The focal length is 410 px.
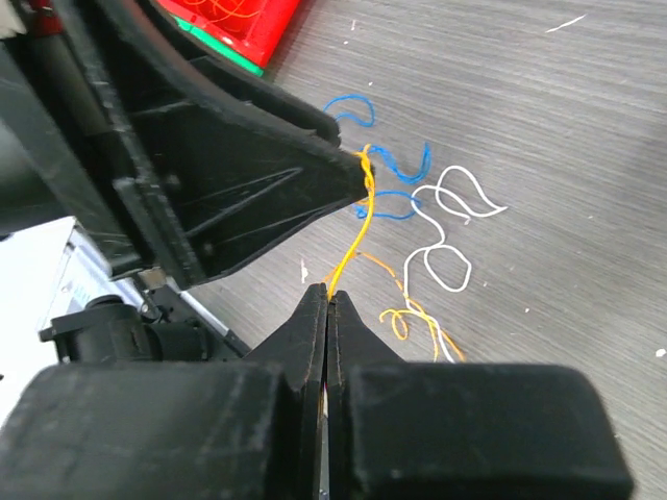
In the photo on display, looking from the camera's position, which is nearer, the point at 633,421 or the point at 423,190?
the point at 633,421

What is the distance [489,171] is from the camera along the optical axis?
0.318m

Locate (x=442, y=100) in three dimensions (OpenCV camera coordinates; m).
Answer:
(0.090, -0.125, 0.342)

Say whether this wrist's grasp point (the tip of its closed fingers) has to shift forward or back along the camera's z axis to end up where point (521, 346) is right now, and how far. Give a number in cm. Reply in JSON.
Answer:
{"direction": "forward", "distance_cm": 14.6}

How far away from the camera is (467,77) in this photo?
0.333 m

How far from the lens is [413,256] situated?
13.48 inches

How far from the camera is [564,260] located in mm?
287

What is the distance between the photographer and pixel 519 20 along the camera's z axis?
1.037ft

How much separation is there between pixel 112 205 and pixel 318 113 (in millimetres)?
103

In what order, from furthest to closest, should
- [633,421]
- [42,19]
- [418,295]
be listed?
1. [418,295]
2. [633,421]
3. [42,19]

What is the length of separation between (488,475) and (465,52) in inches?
14.50

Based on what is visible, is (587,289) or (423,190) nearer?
(587,289)

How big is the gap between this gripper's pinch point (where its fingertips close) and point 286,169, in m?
0.049

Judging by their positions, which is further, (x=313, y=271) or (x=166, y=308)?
(x=166, y=308)

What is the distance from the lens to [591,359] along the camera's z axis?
0.273 metres

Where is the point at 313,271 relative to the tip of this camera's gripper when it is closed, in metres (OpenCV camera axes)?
(-0.018, 0.003, 0.242)

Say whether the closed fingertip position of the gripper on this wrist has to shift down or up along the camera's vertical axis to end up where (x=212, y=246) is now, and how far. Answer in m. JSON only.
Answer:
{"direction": "up", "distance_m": 0.019}

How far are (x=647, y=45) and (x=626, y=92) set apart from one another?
0.032 m

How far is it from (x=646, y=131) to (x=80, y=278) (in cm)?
66.7

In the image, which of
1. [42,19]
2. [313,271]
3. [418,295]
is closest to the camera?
[42,19]

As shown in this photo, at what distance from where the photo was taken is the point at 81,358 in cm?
32.4

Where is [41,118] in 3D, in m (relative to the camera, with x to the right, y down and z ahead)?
(-0.071, -0.032, 0.097)

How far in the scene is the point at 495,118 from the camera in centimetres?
31.9

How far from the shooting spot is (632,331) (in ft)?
0.865

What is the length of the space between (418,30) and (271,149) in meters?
0.291

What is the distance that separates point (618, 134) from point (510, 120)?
0.239 feet

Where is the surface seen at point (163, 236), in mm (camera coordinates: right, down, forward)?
(-53, -4, 125)
